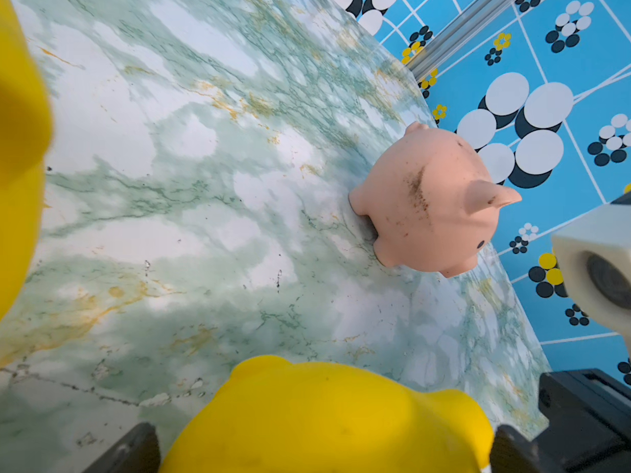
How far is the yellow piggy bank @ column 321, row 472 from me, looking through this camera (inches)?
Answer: ~2.9 inches
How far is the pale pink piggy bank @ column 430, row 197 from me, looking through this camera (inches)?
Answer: ~10.3 inches
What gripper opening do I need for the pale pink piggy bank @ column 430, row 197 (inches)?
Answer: ~4.2 inches
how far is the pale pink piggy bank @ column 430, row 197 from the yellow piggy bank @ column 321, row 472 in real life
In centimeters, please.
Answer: ~22.1 centimeters
